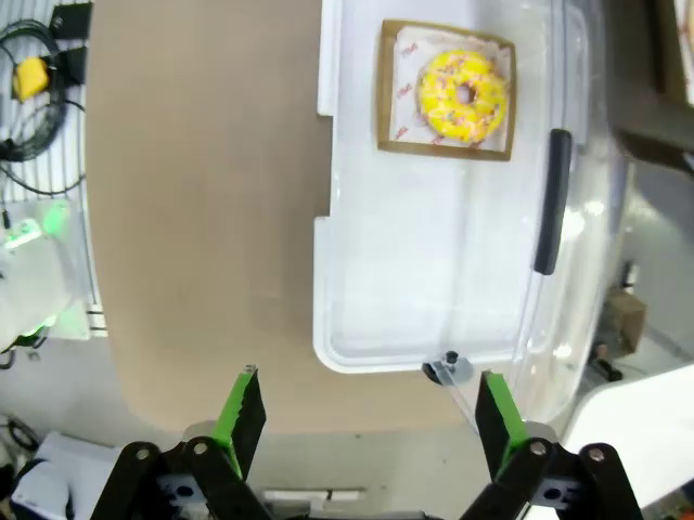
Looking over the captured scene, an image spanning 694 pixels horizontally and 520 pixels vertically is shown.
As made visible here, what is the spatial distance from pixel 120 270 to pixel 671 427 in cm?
119.7

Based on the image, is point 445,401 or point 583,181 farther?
point 445,401

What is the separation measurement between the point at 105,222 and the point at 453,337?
1.411 feet

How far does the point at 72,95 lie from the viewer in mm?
438

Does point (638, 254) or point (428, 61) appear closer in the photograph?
point (428, 61)

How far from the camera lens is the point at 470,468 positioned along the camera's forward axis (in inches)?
66.40

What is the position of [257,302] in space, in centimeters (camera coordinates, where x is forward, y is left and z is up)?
(43.3, 10.1, -3.7)

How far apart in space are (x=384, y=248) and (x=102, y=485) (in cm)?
176.6

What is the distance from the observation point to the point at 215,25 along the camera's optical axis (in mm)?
326

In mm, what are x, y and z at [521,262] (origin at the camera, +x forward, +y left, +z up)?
(448, -210, 8)

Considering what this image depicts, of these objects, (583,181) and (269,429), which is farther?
(269,429)

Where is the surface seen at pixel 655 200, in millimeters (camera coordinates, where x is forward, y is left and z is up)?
(1259, -1272, 283)

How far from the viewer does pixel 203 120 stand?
1.179 ft

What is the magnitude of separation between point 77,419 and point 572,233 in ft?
6.670

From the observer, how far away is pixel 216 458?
3.45 inches

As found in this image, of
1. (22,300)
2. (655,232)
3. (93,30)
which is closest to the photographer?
(93,30)

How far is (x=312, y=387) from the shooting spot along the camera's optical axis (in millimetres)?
480

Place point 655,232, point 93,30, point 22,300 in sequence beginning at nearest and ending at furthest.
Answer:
1. point 93,30
2. point 22,300
3. point 655,232

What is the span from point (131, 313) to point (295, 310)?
198 mm

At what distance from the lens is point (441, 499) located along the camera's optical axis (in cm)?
174.3

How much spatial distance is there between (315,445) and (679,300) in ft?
6.089

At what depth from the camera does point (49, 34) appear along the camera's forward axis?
38.0cm

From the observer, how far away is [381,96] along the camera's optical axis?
361 millimetres
